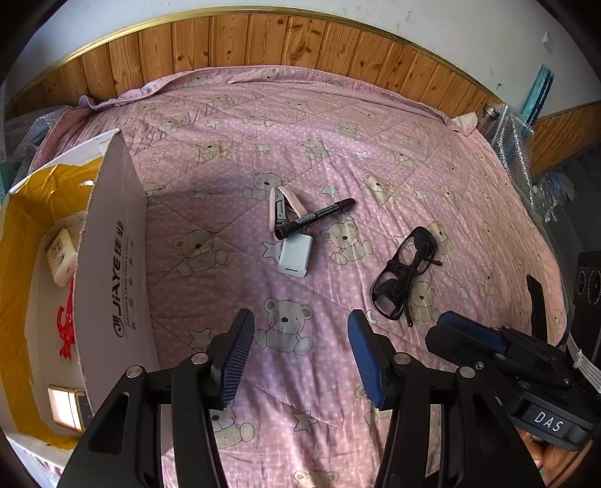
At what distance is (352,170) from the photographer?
36.1 cm

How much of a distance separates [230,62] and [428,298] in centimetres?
65.4

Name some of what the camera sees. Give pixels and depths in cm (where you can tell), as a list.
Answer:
- small pale packet (61, 259)
- black marker (316, 218): 26.6 cm
- pink bear-print bed quilt (338, 123): 43.2 cm
- white charger cube (296, 257): 24.6 cm
- cardboard box (112, 263): 14.3 cm
- wooden panelled wall (262, 41)

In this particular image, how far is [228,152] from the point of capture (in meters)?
0.332

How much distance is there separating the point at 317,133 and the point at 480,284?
395mm

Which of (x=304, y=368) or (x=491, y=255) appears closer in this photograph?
(x=304, y=368)

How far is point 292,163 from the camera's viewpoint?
34.3cm

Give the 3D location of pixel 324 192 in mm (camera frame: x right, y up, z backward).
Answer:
(35, 88, -321)

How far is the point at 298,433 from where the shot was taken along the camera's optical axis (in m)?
0.167

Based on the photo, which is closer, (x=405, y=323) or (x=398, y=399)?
(x=398, y=399)

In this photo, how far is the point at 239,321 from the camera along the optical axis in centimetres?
10.6

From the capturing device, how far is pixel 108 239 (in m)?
0.140

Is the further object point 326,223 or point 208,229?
point 326,223

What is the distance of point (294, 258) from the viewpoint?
24.5 cm

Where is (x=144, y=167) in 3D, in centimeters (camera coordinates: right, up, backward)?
(-25.3, 14.0, -29.2)

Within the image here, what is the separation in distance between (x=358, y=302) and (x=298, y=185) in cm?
18.1

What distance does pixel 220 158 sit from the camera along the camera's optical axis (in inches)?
12.73

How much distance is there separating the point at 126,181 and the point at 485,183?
774 millimetres
